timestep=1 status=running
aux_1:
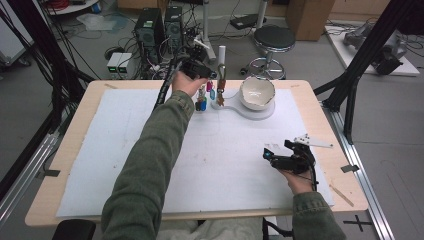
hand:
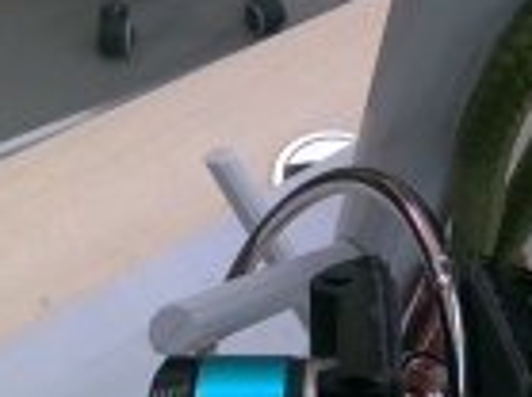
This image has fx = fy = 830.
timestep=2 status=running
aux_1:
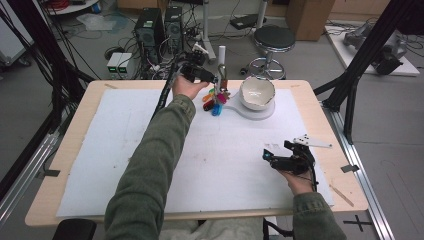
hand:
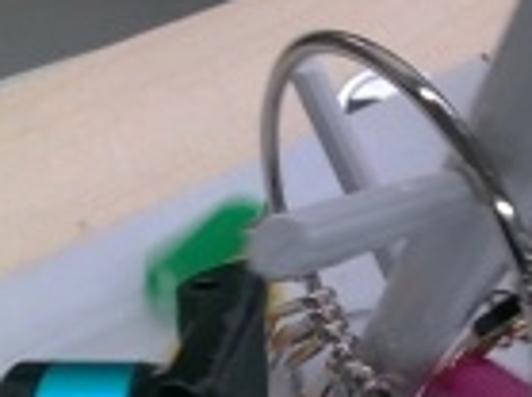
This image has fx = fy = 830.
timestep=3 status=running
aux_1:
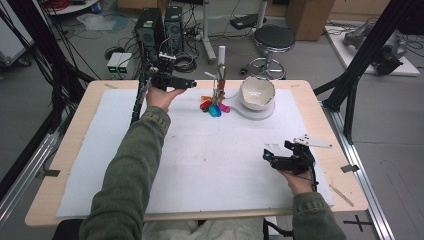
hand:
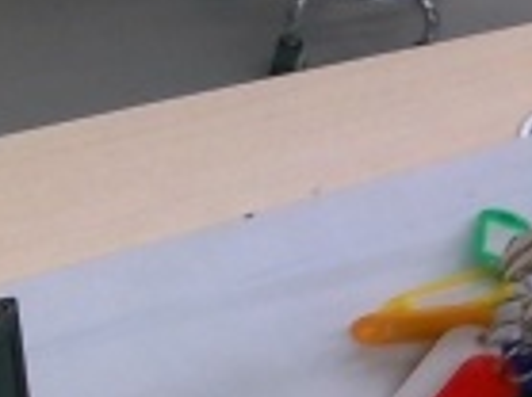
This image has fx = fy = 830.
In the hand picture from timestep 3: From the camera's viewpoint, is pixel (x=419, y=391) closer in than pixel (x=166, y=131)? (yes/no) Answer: yes
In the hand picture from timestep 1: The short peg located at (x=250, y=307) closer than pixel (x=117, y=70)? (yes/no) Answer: yes
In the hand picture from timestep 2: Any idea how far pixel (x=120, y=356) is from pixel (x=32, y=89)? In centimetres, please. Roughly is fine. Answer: They're about 12 cm apart.
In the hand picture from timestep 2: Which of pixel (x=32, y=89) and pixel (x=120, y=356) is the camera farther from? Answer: Pixel (x=32, y=89) lies farther out.
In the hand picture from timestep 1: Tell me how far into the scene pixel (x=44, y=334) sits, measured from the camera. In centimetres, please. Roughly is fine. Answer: It's about 29 cm away.
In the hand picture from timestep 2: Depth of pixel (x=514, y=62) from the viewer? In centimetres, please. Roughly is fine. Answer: 11 cm from the camera.
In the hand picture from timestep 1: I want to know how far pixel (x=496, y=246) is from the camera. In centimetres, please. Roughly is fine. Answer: It's about 12 cm away.
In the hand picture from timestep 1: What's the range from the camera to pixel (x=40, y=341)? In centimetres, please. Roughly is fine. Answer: Looks like 28 cm.
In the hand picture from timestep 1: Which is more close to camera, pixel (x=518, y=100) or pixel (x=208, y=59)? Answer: Pixel (x=518, y=100), by the look of it.
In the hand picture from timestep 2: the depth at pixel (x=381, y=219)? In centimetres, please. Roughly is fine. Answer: The camera is 10 cm from pixel (x=381, y=219).
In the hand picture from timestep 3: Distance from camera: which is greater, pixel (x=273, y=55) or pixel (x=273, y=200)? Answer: Pixel (x=273, y=55) is deeper.
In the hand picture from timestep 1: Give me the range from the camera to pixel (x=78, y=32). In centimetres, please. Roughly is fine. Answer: The camera is 124 cm from pixel (x=78, y=32).
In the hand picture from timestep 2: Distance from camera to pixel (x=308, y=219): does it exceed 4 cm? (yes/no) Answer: yes
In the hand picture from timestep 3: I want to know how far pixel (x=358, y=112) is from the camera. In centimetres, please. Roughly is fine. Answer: Approximately 38 cm.
